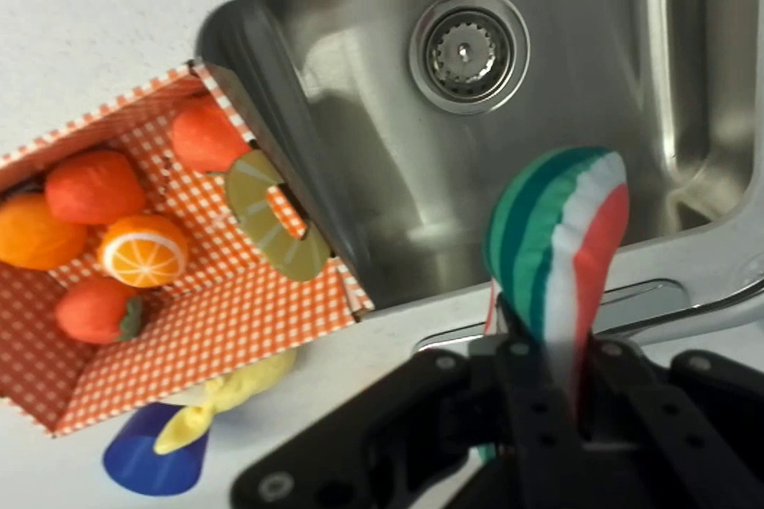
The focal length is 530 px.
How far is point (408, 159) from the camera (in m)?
0.562
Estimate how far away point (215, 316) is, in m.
0.404
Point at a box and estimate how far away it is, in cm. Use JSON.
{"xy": [233, 313], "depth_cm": 39.7}
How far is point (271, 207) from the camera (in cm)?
30.5
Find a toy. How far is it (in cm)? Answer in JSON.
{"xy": [32, 241], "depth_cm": 36.0}
